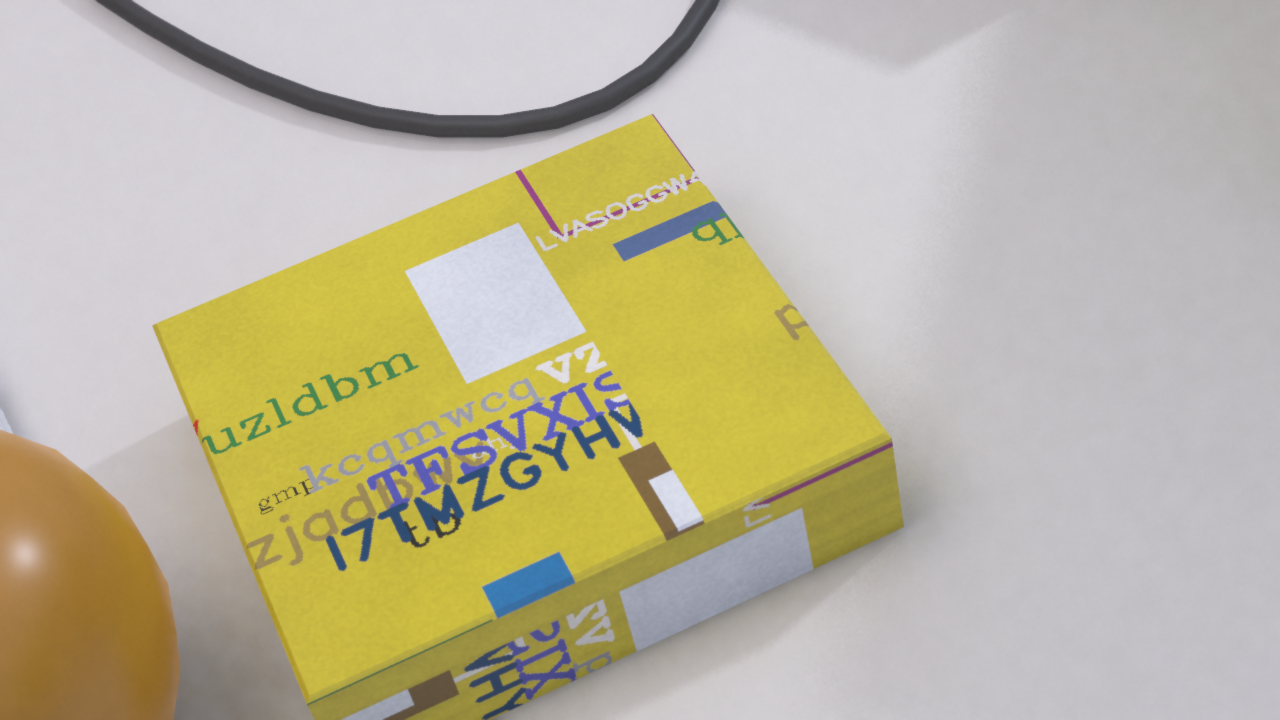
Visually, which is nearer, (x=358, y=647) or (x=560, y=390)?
(x=358, y=647)

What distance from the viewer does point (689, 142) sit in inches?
15.76

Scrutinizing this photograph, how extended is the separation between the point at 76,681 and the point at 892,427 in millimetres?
131

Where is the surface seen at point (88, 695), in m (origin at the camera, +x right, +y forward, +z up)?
(-0.070, 0.284, -0.043)

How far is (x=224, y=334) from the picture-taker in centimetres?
35.4

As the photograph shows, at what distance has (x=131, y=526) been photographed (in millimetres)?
306

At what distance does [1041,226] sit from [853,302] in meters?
0.034

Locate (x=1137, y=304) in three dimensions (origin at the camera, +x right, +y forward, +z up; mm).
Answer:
(79, 355, 9)

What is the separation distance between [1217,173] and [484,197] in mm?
122

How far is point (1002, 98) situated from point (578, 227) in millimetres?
86

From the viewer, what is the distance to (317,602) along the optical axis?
0.314m

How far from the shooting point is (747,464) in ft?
1.041

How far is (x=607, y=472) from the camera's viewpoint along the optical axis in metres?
0.321

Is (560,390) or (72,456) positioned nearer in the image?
(560,390)

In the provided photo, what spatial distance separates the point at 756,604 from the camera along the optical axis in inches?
12.90

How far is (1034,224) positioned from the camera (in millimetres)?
371

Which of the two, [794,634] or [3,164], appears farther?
[3,164]
